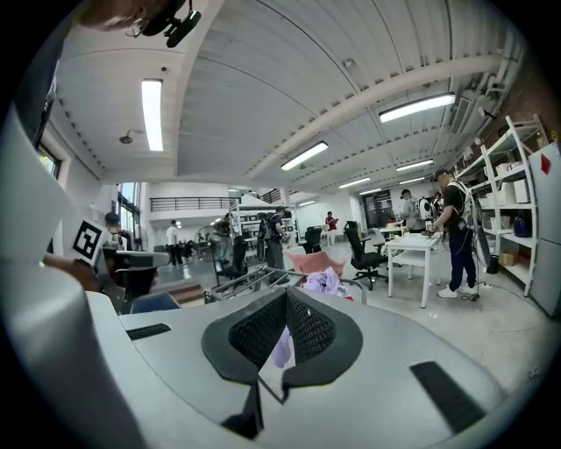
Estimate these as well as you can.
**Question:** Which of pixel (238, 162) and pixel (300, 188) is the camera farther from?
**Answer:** pixel (300, 188)

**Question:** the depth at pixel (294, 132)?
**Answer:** 217 centimetres

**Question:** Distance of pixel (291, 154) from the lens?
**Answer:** 280 centimetres

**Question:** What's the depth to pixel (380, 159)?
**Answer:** 336 centimetres

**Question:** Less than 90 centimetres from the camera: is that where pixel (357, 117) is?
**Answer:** no

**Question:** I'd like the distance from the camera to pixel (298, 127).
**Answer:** 203 centimetres

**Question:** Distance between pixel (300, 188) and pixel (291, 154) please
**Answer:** 236 centimetres

